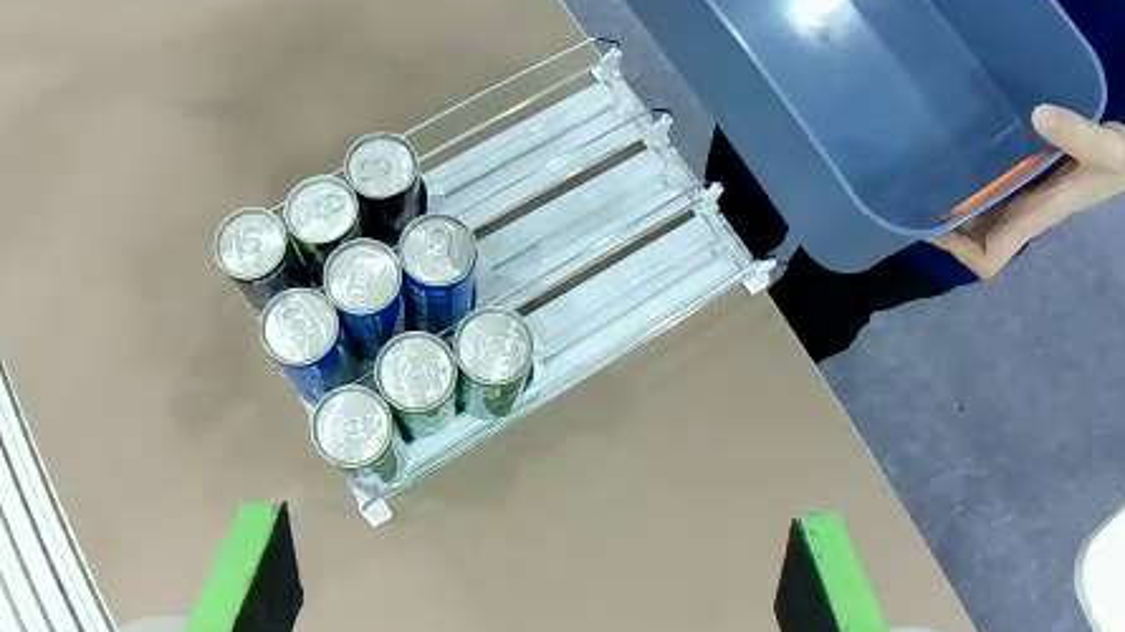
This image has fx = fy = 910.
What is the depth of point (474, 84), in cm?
79.7
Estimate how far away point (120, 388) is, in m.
0.692
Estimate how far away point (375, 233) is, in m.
0.674
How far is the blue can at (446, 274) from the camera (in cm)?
58.0
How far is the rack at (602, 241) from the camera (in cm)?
78.1
